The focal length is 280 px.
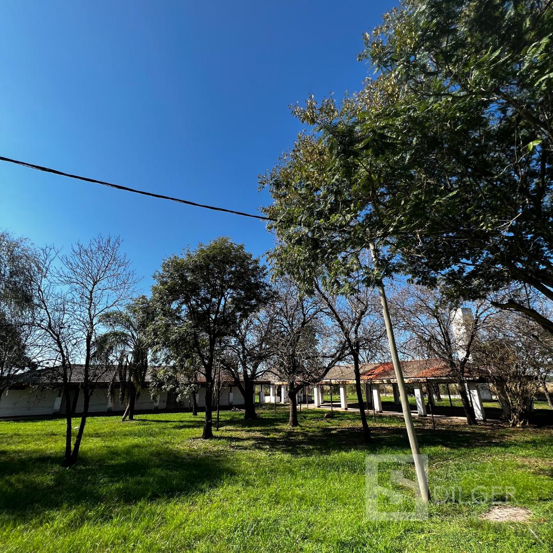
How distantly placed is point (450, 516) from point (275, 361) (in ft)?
40.3

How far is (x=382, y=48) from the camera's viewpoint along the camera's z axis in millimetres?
5766

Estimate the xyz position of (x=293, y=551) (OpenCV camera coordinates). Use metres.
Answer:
(0.25, 4.08, 4.11)

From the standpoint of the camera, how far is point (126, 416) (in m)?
22.5

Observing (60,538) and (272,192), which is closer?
(60,538)

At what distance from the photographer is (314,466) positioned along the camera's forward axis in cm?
873

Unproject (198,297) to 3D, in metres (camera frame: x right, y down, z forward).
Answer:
(-4.08, 1.11, 14.50)

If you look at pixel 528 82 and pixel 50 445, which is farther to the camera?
pixel 50 445

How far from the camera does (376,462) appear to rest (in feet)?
29.5

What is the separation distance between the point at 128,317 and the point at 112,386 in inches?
512

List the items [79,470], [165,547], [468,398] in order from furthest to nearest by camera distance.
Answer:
[468,398] → [79,470] → [165,547]

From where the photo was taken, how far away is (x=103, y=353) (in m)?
12.2

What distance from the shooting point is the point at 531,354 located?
14188 millimetres

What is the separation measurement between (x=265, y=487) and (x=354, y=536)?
121 inches

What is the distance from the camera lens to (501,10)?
4.76 meters

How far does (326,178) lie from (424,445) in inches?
452

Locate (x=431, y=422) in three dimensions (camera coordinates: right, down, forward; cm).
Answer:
(1024, 967, 1833)

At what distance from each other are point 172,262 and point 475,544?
13.7m

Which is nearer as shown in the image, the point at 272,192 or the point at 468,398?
the point at 272,192

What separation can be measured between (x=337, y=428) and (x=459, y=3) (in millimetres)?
18295

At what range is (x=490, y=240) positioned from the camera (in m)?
6.64

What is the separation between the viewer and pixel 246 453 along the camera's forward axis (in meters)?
10.7

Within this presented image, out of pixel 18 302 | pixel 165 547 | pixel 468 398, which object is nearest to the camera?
pixel 165 547
